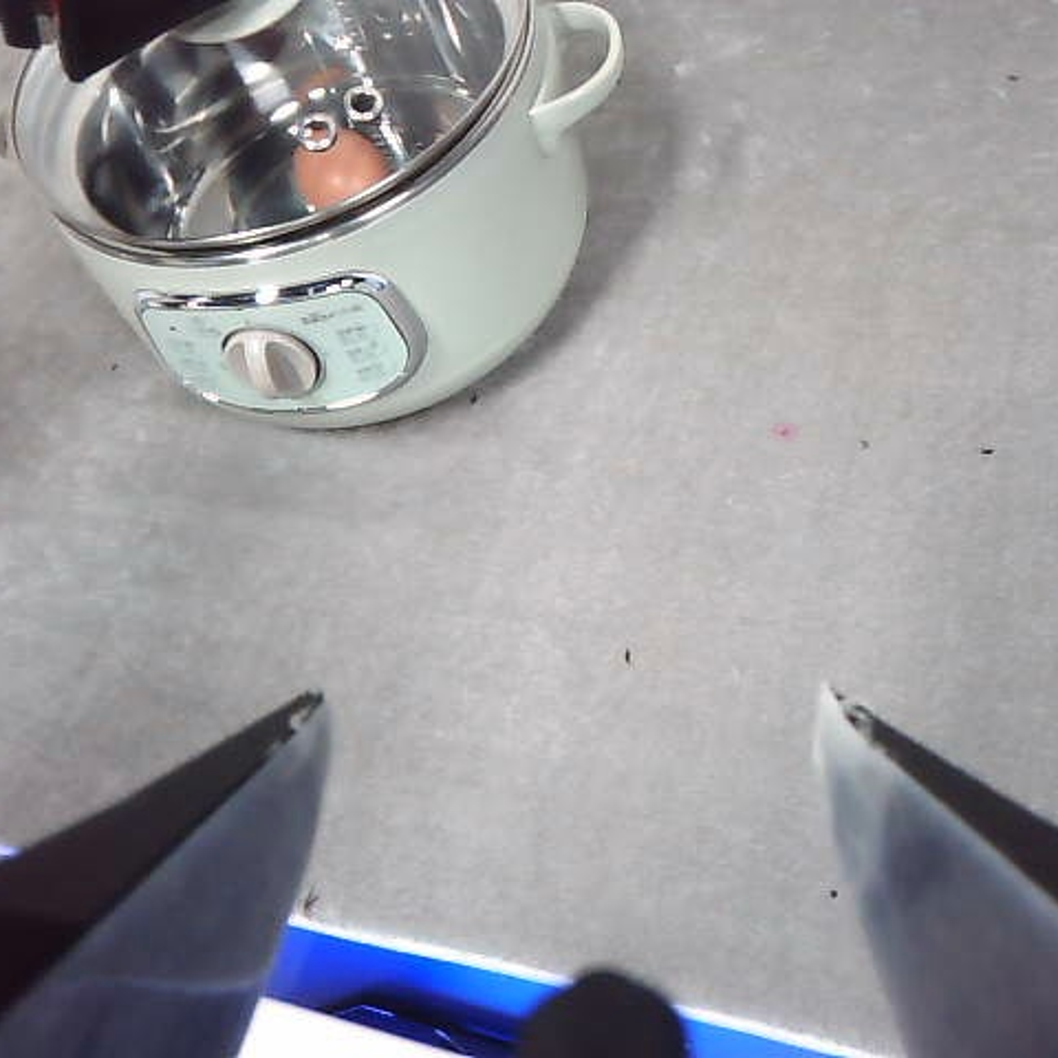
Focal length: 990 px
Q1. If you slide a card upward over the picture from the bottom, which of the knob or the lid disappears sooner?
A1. the knob

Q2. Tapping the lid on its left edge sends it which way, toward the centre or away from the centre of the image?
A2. toward the centre

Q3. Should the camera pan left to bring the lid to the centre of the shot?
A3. yes

